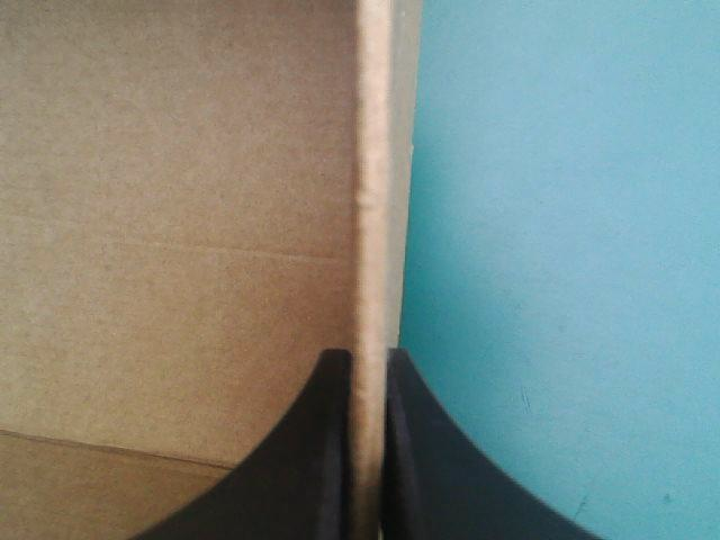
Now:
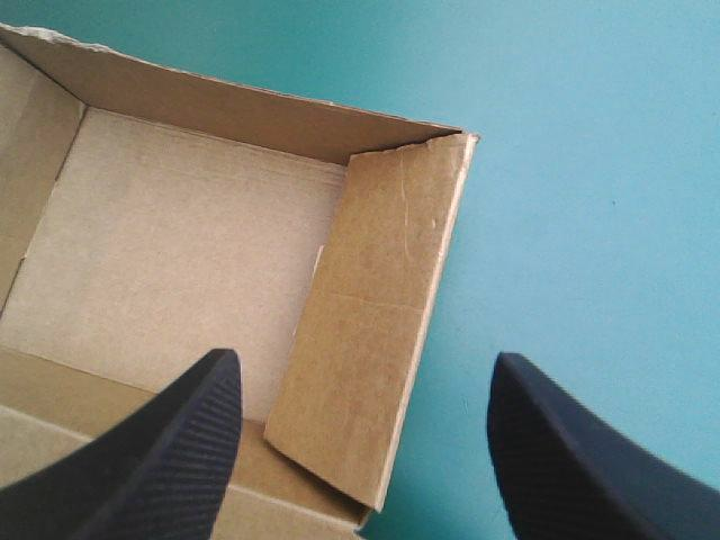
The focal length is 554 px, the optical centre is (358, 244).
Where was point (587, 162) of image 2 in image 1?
[679, 78]
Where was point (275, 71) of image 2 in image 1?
out of view
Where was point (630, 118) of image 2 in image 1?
out of view
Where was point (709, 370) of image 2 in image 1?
out of view
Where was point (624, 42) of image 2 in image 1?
out of view
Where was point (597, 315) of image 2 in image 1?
[685, 283]
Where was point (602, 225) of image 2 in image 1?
[696, 164]
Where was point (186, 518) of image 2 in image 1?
on the gripper
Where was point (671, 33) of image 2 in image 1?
out of view
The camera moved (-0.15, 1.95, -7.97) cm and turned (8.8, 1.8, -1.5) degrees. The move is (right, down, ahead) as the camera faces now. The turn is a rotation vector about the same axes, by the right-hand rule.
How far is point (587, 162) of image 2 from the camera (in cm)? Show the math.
In image 1: (679, 78)
Lens distortion: small
Corrected for the turn = (679, 78) rotated by (-8.8, -1.8, 1.5) degrees = (649, 177)
Parallax in x = 649 - 587 = 62 px
Pixels from centre = 649 - 358 = 291 px
Depth = (focal length * move right - pixels from centre * move ahead) / parallax = (554 * (-0.15) - 291 * (-7.97)) / 62 = (-83.1 - (-2319.27)) / 62 = 2236.17 / 62 = 36.1 cm
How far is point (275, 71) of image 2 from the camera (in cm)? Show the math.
In image 1: out of view, so can't triangulate
Depth by eye ≈ 39.7 cm
